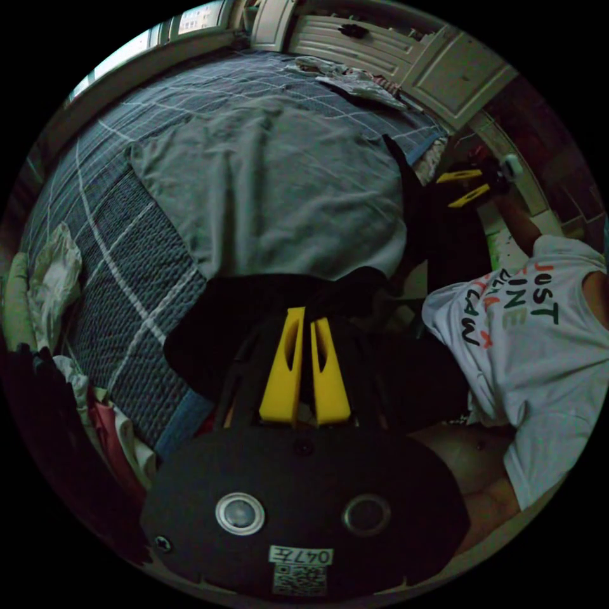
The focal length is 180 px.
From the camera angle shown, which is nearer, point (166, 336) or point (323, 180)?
point (166, 336)

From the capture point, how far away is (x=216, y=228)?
232 millimetres

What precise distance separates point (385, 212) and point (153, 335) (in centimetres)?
45.9

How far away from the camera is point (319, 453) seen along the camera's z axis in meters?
0.04

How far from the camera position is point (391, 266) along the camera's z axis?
310 mm

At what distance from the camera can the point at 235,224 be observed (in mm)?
245

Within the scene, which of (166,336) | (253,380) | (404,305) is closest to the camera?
(253,380)

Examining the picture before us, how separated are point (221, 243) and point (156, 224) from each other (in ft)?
0.46

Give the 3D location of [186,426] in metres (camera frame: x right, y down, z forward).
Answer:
(-0.161, 0.157, 0.177)

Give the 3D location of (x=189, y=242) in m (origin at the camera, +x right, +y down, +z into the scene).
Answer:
(-0.173, -0.099, 0.219)

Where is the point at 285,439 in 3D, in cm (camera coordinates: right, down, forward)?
(-0.7, 4.1, 4.8)

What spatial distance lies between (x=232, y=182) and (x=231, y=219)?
0.292 ft

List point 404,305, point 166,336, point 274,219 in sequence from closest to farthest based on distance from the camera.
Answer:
point 166,336 → point 274,219 → point 404,305

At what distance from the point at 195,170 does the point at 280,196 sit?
188 mm

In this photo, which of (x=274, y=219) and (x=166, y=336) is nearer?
(x=166, y=336)

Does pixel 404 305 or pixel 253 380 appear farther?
pixel 404 305

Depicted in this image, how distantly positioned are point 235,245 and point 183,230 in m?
0.09

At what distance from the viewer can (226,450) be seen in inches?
1.70

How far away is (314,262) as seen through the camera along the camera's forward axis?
0.26 meters

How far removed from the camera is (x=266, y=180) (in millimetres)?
269

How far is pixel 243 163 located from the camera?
0.871 ft

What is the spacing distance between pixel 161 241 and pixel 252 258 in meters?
0.16

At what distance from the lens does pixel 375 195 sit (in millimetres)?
312
